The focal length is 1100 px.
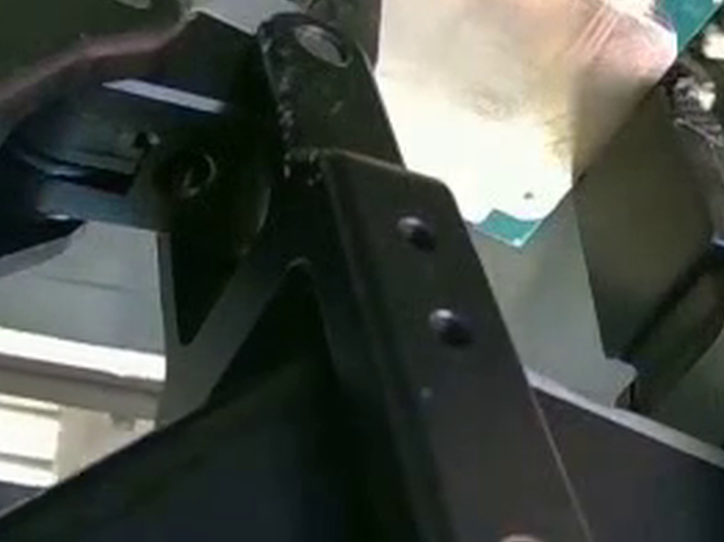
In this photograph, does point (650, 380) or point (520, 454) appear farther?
point (650, 380)

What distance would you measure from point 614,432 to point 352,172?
0.029 meters

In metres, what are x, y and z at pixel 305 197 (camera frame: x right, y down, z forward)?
(-0.005, -0.006, 0.092)

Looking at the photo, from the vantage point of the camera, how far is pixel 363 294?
79 mm

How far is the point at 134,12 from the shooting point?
0.100m

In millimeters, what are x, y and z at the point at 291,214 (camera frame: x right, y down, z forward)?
(-6, -5, 93)

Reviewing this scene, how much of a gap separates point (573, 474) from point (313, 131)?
0.037 meters

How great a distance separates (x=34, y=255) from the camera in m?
0.102

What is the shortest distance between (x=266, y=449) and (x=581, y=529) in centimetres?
2.0

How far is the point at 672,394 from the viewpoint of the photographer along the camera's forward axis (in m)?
0.114

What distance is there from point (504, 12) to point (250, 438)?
8.4cm

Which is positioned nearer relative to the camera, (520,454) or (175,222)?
(520,454)

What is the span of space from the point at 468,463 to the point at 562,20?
0.086 metres

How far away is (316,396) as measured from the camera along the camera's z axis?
7.8 centimetres

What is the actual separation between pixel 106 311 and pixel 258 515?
0.177m

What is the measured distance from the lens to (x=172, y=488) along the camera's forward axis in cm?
6.8

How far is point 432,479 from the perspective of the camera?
67mm

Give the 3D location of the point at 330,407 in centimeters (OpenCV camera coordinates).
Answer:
(-0.2, 0.9, 7.8)

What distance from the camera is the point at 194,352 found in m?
0.104

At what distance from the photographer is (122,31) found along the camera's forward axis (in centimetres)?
9.7
